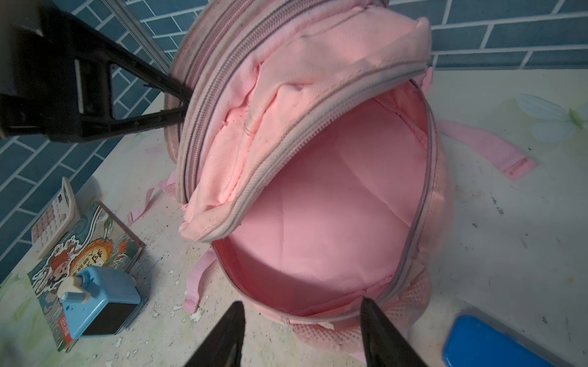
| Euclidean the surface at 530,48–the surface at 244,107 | 451 mm |
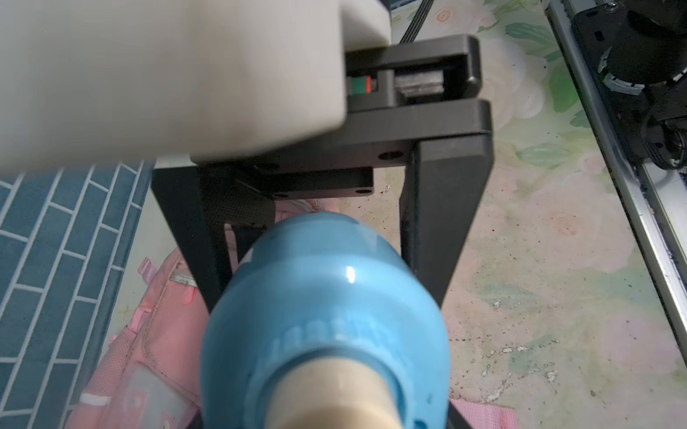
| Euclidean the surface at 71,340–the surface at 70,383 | 62 mm |
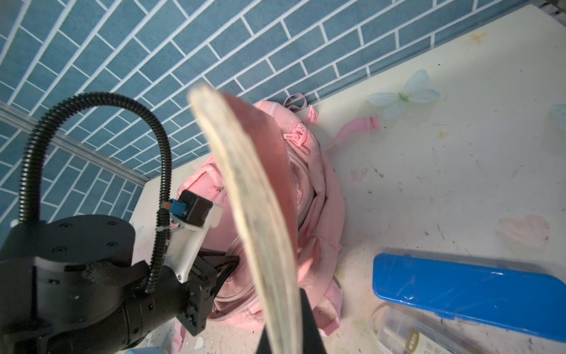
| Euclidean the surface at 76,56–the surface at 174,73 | 205 mm |
